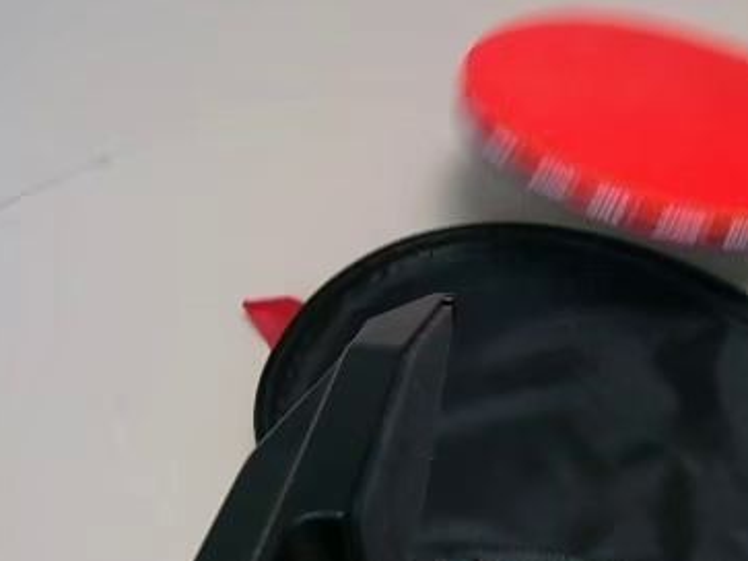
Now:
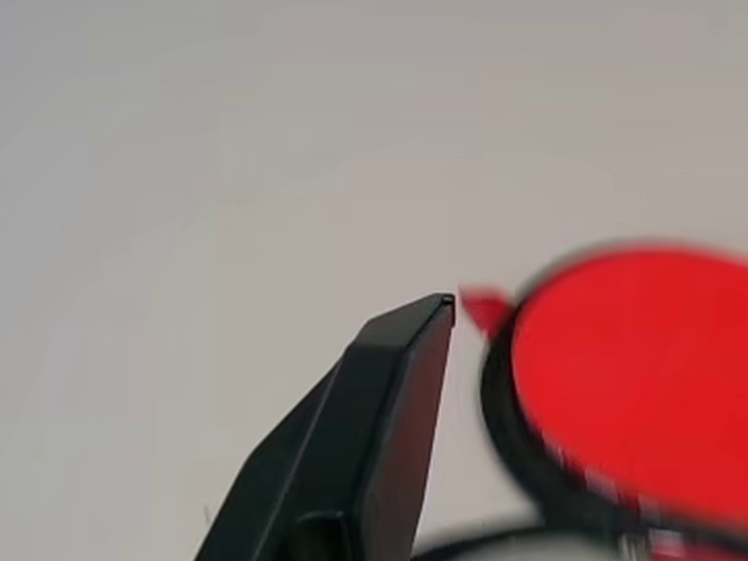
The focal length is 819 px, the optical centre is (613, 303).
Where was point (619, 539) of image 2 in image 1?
out of view
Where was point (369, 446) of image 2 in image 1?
on the gripper
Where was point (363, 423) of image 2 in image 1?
on the gripper
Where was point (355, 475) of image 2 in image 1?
on the gripper
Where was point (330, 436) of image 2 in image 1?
on the gripper
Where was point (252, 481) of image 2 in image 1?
on the gripper
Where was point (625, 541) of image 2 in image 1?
out of view
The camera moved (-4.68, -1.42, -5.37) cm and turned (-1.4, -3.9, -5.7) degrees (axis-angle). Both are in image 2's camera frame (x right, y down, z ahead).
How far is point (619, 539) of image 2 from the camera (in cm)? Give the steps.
Same point in image 1: out of view, so can't triangulate
Depth ≈ 27.4 cm
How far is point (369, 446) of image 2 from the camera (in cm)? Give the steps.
Same point in image 1: it moves with the camera, so can't triangulate
Depth ≈ 8.5 cm
